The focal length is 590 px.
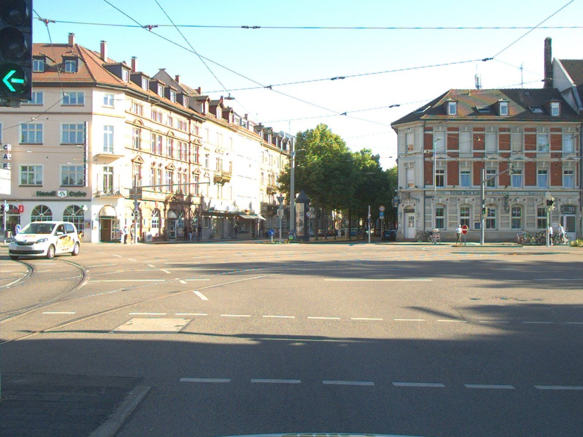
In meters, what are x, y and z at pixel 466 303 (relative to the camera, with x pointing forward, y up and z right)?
(11.17, -1.55, 3.34)

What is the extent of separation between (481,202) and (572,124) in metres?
13.9

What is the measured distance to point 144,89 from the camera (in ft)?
211

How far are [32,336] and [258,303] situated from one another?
413 centimetres

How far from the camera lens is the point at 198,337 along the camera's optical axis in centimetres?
744

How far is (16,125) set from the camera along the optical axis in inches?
2204

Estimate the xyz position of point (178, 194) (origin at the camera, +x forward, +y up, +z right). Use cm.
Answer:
(6921, 271, -1327)

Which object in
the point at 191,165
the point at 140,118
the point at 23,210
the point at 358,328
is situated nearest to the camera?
the point at 358,328

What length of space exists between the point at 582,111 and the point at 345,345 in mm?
57332

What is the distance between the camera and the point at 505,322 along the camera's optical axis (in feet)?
30.4

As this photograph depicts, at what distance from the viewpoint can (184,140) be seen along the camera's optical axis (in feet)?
231

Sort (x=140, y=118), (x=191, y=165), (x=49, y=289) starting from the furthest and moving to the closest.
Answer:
(x=191, y=165)
(x=140, y=118)
(x=49, y=289)

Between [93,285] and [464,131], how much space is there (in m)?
48.7

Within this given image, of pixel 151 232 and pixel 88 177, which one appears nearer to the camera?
pixel 88 177

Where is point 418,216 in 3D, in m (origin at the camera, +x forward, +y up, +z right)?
(56.62, 0.18, 12.21)

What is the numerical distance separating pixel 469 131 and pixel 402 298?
4815cm

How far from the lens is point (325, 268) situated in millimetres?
18714

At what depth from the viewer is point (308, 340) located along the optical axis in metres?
7.57

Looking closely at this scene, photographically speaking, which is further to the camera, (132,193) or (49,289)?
(132,193)

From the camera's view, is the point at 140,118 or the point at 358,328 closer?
the point at 358,328

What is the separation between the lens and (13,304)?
10.2m

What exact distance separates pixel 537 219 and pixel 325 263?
42.2 meters

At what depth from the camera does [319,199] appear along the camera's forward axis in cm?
7260
